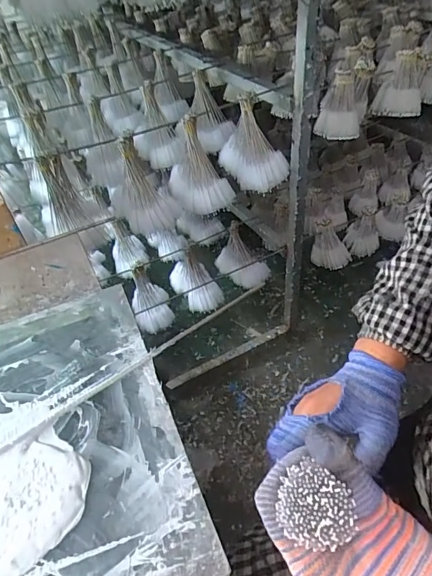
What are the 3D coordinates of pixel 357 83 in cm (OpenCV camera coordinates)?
(29.9, -43.3, 87.9)

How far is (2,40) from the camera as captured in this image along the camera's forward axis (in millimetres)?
1325

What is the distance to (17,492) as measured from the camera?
13.82 inches

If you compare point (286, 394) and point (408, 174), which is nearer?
point (286, 394)

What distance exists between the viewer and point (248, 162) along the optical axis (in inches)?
36.95

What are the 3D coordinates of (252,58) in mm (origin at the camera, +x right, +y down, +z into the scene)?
(94, -594, 1079)

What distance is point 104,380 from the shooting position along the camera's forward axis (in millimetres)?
427

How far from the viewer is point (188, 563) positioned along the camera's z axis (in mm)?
306

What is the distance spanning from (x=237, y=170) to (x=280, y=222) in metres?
0.292

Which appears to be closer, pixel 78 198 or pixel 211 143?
pixel 78 198

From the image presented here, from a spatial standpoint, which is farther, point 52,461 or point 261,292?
point 261,292

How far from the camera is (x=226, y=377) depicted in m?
1.214

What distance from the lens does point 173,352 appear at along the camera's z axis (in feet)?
4.190

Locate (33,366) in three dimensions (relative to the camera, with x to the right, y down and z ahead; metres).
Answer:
(-0.197, 0.084, 0.450)

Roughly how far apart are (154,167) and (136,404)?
813mm

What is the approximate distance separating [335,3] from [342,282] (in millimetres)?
910

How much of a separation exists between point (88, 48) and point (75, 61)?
0.151 m

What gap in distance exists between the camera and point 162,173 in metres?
1.082

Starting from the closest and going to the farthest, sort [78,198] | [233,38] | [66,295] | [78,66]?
[66,295], [78,198], [233,38], [78,66]

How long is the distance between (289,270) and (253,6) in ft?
3.354

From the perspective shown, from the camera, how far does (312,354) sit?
125.9 cm

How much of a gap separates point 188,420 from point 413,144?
1.136 meters

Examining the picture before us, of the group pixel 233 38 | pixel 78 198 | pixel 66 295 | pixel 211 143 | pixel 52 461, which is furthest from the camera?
pixel 233 38
